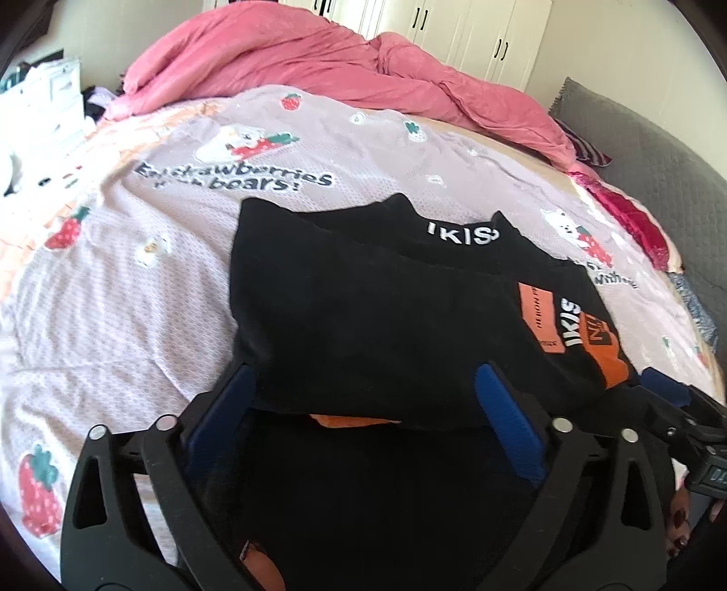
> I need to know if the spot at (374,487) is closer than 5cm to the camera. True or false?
False.
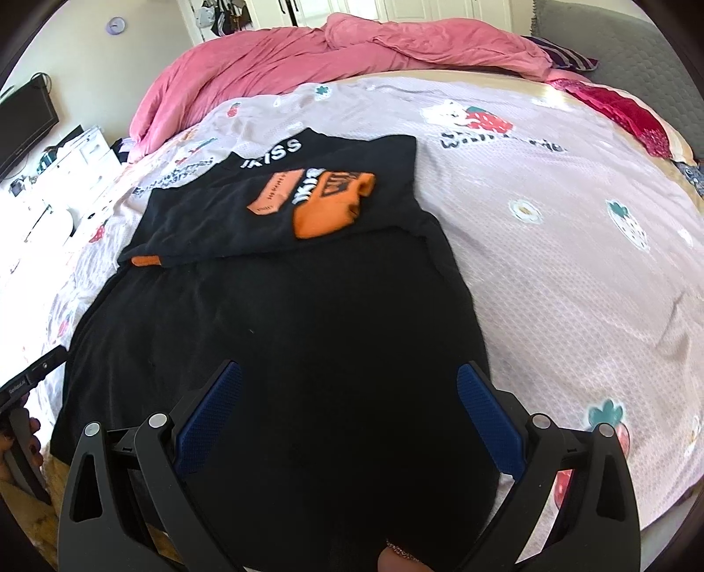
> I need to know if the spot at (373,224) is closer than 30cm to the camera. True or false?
True.
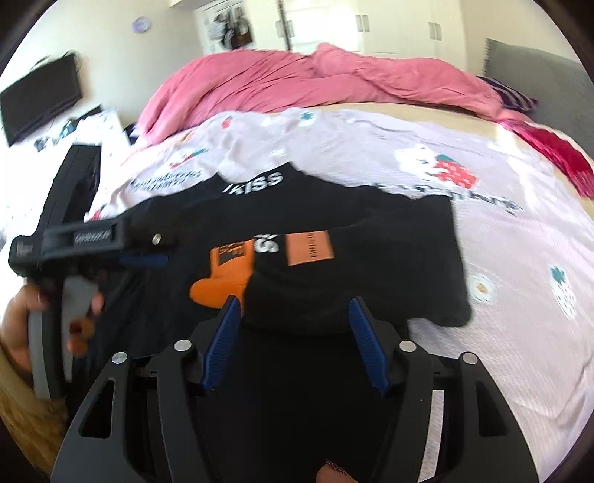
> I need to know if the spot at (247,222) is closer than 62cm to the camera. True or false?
True.
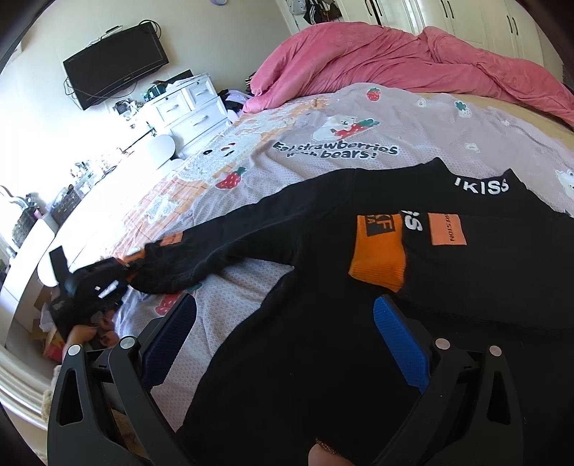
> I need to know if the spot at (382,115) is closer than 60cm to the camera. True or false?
True.
